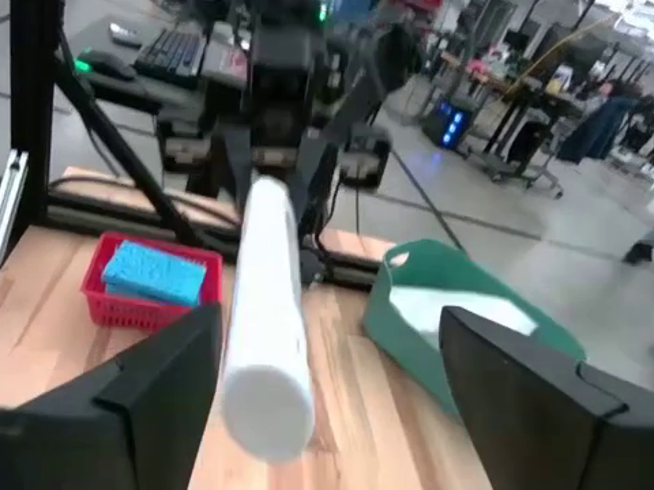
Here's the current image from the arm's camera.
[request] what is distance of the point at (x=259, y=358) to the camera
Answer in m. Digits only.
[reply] 0.12
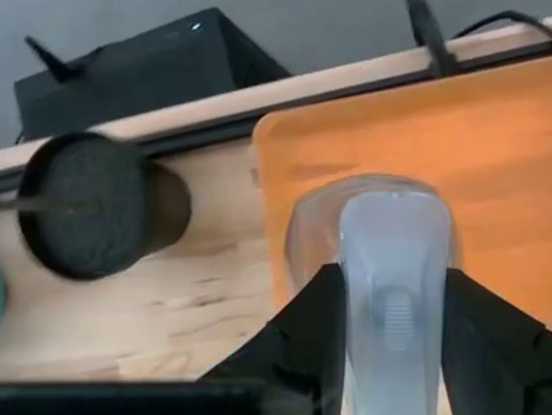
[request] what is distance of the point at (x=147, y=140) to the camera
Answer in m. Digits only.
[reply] 0.48
